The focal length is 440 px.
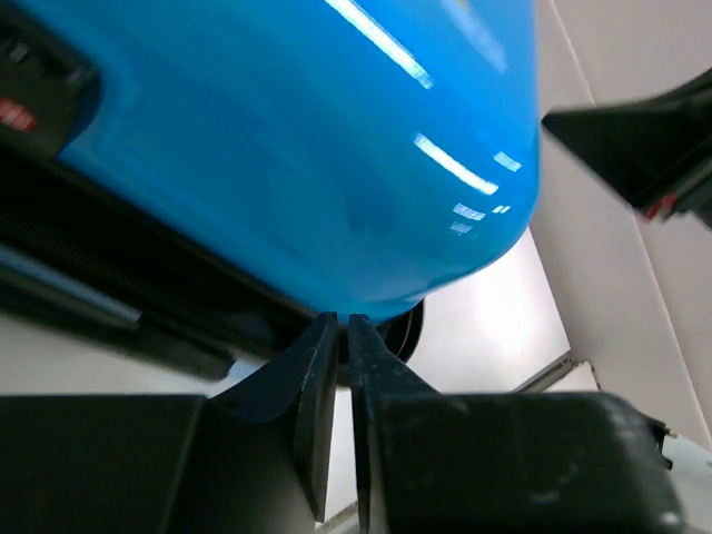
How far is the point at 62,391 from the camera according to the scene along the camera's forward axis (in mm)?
235

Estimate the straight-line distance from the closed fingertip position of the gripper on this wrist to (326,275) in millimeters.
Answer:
30

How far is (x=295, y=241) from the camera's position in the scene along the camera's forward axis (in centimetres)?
16.1

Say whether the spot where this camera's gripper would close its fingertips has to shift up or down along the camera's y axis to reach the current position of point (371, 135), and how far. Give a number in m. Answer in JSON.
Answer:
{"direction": "up", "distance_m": 0.059}

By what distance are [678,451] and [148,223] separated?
47.9 cm

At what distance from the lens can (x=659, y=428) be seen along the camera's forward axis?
41.9 centimetres

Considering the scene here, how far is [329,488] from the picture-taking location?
32.7cm

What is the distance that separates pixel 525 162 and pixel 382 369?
11.6 cm

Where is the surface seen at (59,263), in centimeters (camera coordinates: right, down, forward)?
(-10.9, -0.4, 15.7)

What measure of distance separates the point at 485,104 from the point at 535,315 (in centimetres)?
55.4

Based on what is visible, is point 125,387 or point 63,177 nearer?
point 63,177

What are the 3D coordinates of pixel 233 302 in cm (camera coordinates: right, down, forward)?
(-5.3, 1.2, 18.4)

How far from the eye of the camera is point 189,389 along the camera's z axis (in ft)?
0.919

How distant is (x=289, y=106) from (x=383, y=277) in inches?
3.06

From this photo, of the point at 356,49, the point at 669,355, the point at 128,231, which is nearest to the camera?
the point at 356,49

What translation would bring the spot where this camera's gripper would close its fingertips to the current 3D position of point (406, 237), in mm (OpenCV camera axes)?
(23, -29, 11)

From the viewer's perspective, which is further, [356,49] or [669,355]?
[669,355]

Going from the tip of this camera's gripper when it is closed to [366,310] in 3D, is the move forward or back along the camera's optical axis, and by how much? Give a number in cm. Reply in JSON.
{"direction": "forward", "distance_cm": 4.7}

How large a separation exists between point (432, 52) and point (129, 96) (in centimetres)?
9.3

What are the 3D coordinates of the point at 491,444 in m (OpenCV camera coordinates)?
(0.010, 0.013, 0.032)

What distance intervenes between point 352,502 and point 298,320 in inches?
8.30

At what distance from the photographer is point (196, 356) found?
196 millimetres

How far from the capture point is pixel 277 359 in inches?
3.97

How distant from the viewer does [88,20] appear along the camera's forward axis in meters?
0.108

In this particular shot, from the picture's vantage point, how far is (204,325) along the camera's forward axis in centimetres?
18.1

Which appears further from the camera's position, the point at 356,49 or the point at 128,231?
the point at 128,231

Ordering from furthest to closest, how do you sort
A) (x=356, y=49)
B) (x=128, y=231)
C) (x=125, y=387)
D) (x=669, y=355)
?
(x=669, y=355)
(x=125, y=387)
(x=128, y=231)
(x=356, y=49)
